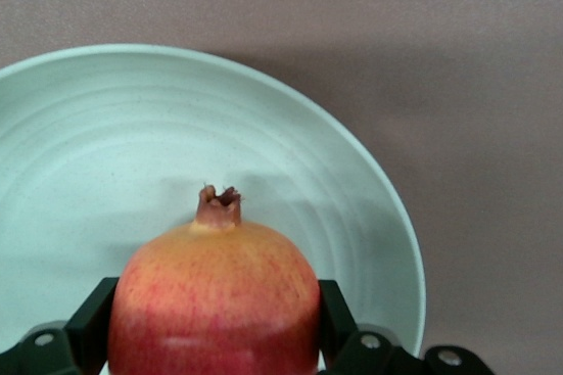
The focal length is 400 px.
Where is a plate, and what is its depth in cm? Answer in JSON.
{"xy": [56, 162], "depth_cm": 16.6}
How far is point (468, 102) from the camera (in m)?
0.167
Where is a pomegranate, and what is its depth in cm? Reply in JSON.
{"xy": [216, 306], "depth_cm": 11.1}
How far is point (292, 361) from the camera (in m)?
0.114
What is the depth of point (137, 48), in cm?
13.3
